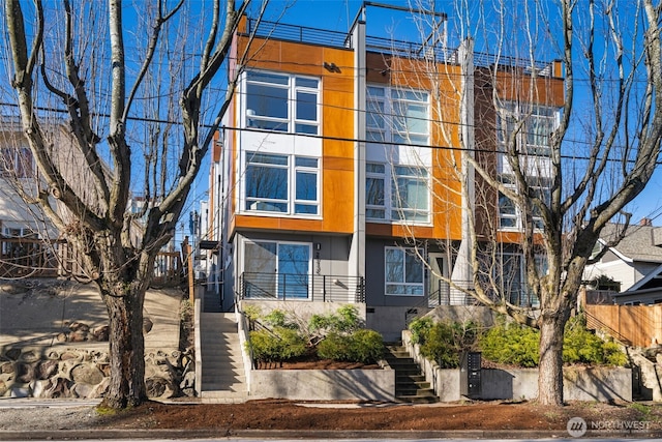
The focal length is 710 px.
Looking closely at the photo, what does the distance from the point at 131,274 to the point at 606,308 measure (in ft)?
60.2

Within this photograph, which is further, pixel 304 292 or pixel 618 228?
pixel 304 292

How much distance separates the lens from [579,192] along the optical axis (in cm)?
1459

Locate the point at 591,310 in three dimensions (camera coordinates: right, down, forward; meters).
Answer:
(9.07, 3.10, 24.67)

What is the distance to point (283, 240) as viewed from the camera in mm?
24734

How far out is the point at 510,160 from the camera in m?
14.4

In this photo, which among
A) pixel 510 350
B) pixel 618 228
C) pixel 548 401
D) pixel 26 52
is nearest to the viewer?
pixel 26 52

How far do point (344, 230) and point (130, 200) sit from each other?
10.6m

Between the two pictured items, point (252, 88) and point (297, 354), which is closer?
point (297, 354)

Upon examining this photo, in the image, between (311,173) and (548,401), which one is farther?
(311,173)

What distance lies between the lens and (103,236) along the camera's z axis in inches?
454

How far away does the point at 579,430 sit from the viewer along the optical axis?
41.4 ft

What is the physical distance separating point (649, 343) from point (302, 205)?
12.8 meters

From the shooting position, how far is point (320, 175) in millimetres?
24672

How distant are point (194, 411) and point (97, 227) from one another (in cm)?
350

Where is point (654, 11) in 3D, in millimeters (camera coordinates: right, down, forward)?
(6573, -4249, 14383)

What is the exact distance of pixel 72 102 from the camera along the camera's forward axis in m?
11.4

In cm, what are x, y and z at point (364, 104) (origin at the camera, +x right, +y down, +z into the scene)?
(120, -418, 2530)

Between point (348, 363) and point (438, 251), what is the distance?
8729mm

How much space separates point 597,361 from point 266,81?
45.6ft

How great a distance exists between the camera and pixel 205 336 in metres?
20.6

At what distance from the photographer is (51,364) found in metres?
18.3

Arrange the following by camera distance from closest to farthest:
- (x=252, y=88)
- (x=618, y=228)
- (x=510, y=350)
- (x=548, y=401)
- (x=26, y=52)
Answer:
1. (x=26, y=52)
2. (x=548, y=401)
3. (x=618, y=228)
4. (x=510, y=350)
5. (x=252, y=88)
